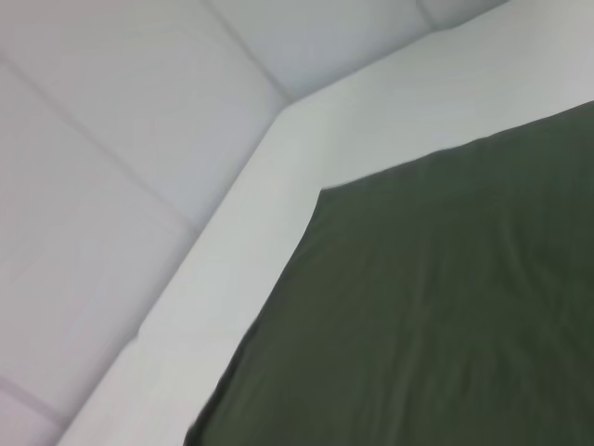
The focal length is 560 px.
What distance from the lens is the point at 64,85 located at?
905mm

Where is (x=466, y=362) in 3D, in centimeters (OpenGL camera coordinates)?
(12.5, -10.6, -43.1)

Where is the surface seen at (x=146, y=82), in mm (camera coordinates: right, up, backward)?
(-278, 253, -1008)

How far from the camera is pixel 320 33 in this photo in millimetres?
1051

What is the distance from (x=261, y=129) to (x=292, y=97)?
3.93 inches

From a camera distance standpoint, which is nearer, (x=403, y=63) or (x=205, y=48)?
(x=403, y=63)

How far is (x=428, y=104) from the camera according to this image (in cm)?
77.0

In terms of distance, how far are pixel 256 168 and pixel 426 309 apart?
0.626m

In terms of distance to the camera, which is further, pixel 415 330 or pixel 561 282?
pixel 415 330

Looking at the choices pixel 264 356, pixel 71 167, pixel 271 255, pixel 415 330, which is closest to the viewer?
pixel 415 330

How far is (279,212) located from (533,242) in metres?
0.450

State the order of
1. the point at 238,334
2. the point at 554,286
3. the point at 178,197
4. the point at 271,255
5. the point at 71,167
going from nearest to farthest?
the point at 554,286 < the point at 238,334 < the point at 271,255 < the point at 71,167 < the point at 178,197

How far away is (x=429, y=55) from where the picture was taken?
0.887m

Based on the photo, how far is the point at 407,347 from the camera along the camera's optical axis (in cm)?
48.2

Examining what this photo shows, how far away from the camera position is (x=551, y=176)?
50.9cm

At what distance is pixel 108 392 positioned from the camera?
0.820 m

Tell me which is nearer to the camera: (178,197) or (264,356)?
(264,356)

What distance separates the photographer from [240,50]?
3.794 ft

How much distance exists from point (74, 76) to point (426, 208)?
0.631 metres

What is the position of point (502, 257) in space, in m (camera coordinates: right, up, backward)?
(0.170, -0.029, -0.480)

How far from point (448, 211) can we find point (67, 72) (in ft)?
2.182

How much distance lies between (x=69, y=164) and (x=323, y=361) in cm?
57.2

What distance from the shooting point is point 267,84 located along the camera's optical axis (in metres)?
1.195
